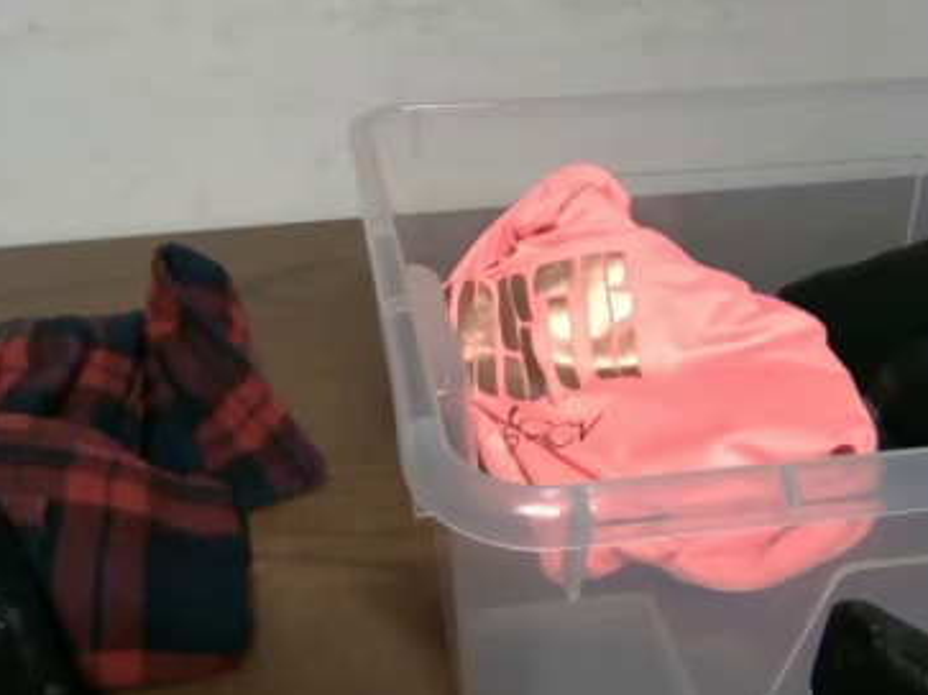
Input: Seen from the wrist camera, is moving the pink garment at (604,336) toward the plaid cloth at (108,417) a move to the right or to the left?
Output: left
Input: Does forward motion of 20 centimeters put the gripper's fingertips on the far side of the point level with the pink garment at (604,336)? Write 1 for yes and 0 for no.
Output: 0
Input: Is advancing the gripper 50 centimeters enough to take its fingertips past the plaid cloth at (108,417)? Write 1 for yes and 0 for no.
Output: 1
